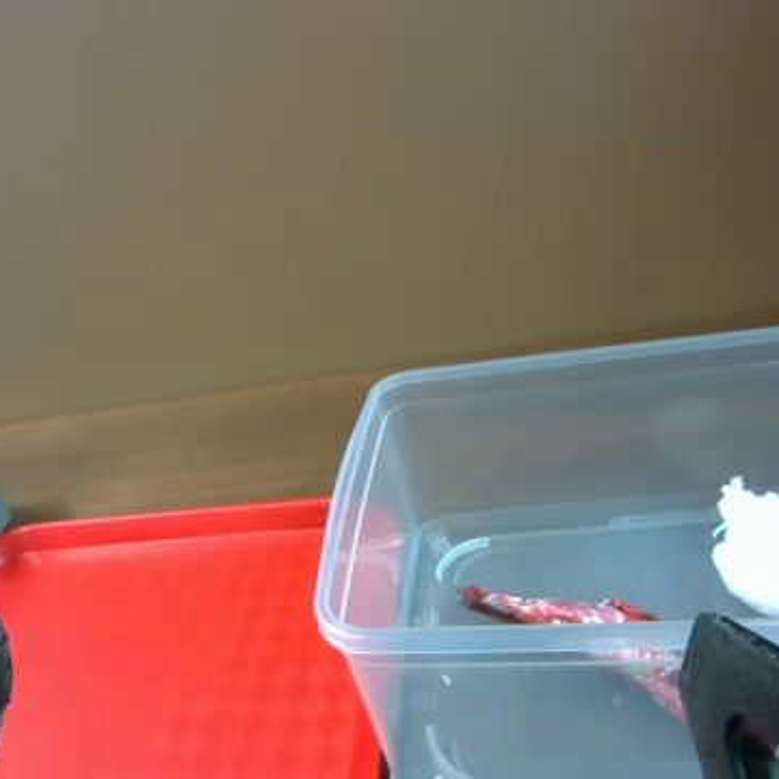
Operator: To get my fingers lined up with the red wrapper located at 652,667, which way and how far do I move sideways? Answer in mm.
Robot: right by 85 mm
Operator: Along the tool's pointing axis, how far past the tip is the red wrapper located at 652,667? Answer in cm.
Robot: 7.3 cm
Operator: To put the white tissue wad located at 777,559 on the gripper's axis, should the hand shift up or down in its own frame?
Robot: down
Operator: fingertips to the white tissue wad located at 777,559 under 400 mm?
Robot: yes
